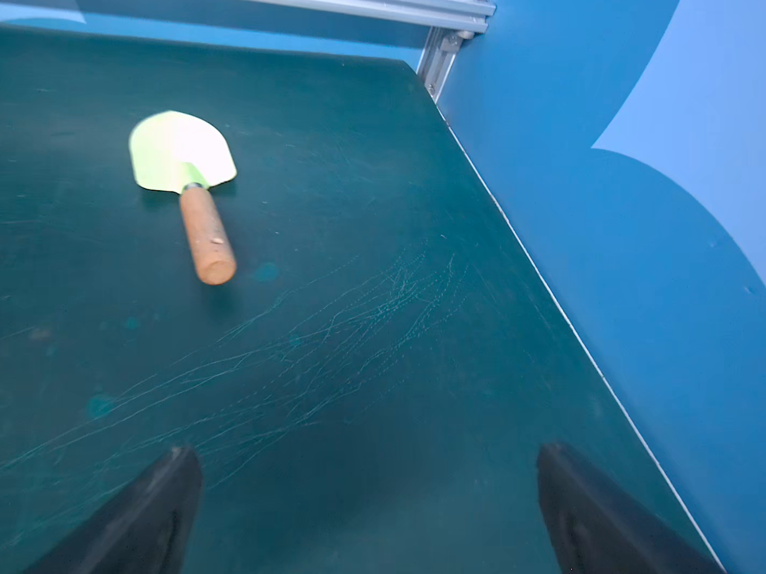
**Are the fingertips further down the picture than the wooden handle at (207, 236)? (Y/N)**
Y.

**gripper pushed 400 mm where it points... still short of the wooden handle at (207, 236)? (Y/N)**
N.

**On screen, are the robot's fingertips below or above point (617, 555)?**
Above.

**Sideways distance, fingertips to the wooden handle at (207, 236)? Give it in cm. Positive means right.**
-10.7

